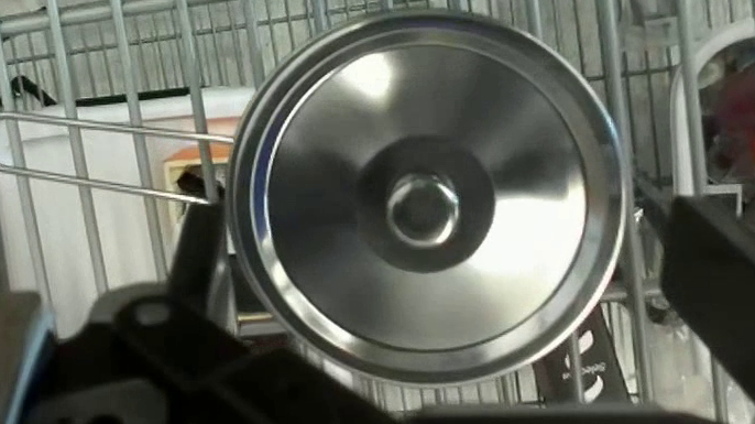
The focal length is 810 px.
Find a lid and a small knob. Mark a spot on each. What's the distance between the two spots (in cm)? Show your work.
Lid: pixel (350, 267), depth ≈ 22.9 cm
Small knob: pixel (423, 212), depth ≈ 22.4 cm
Difference in the image plane ≈ 2.6 cm
Depth difference = 22.9 - 22.4 = 0.5 cm
Total distance = √(difference in the image plane² + depth difference²) = √(2.6² + 0.5²) = 2.6 cm
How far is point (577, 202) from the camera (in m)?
0.222
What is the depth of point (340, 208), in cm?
22.6
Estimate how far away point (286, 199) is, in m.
0.227
